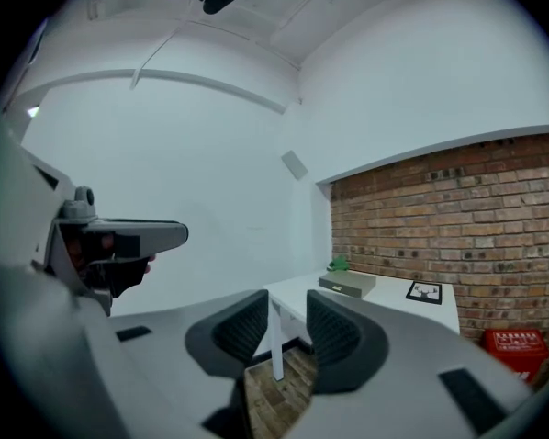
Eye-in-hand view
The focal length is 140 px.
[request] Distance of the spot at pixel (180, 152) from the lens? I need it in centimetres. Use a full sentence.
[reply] The camera's distance to the spot at pixel (180, 152) comes out to 72 cm.
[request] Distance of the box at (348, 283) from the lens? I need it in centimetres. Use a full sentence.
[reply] The camera's distance to the box at (348, 283) comes out to 54 cm.
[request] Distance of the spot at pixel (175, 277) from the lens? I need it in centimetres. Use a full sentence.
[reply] The camera's distance to the spot at pixel (175, 277) comes out to 66 cm.
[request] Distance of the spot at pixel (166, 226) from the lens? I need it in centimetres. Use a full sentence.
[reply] The camera's distance to the spot at pixel (166, 226) comes out to 12 cm.
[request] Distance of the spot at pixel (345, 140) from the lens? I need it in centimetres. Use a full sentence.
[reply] The camera's distance to the spot at pixel (345, 140) comes out to 77 cm.
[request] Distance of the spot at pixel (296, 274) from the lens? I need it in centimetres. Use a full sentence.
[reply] The camera's distance to the spot at pixel (296, 274) comes out to 103 cm.
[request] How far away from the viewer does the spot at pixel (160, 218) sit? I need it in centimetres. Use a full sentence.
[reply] The distance between the lens and the spot at pixel (160, 218) is 65 cm.
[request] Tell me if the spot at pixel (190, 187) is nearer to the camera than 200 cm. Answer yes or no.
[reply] yes
